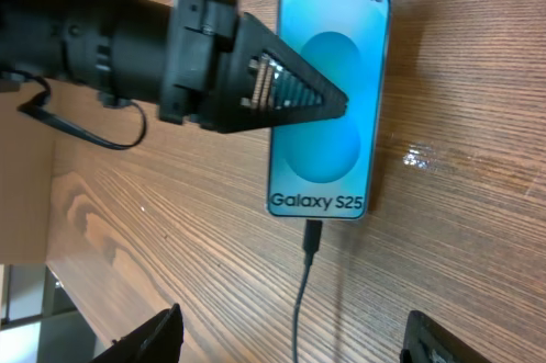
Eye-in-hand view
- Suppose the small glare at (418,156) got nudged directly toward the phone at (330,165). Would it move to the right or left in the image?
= left
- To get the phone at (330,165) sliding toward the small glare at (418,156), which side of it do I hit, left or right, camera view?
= left
